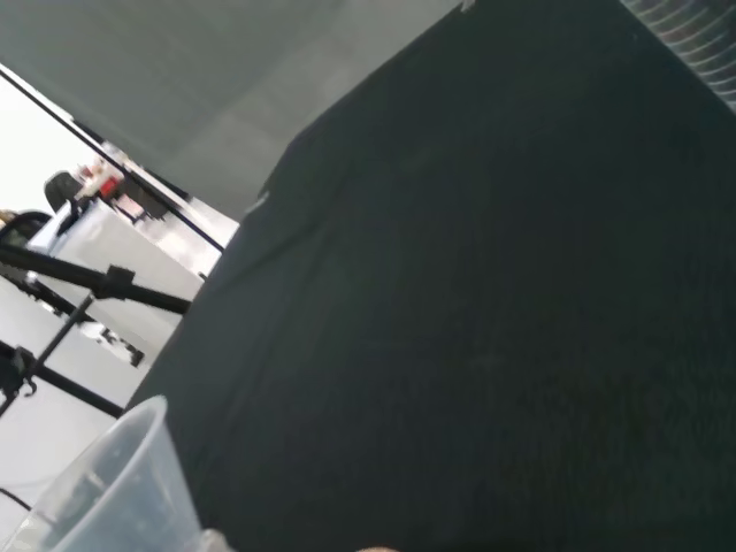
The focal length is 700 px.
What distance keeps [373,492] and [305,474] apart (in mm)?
63

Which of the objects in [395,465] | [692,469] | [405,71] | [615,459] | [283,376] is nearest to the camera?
[692,469]

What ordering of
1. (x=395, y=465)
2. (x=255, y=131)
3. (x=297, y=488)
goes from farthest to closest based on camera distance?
(x=255, y=131) → (x=297, y=488) → (x=395, y=465)

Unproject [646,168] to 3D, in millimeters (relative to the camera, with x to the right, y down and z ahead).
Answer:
(128, -51, 327)

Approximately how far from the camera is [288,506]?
1.177ft

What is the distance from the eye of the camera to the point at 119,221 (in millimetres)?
2497

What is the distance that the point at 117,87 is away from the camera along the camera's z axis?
2015 millimetres

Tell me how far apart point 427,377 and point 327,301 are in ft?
0.557

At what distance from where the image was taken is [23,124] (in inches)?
244.15

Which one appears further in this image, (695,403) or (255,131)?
(255,131)

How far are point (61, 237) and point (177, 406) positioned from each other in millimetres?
2199

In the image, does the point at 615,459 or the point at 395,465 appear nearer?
the point at 615,459

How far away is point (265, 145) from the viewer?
2.066 m

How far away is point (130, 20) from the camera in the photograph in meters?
1.837

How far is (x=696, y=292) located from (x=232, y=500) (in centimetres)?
27.7

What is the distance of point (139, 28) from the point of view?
1.852 metres

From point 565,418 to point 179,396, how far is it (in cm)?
41.2

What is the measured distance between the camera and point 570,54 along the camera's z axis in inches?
18.80

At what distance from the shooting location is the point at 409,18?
1.670 meters

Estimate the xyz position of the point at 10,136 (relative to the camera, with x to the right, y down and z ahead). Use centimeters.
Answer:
(-309.4, -121.7, 609.8)

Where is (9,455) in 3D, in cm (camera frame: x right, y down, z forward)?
(-109.1, 54.0, 214.2)

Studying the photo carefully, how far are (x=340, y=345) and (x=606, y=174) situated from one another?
7.33 inches

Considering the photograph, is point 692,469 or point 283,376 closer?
point 692,469
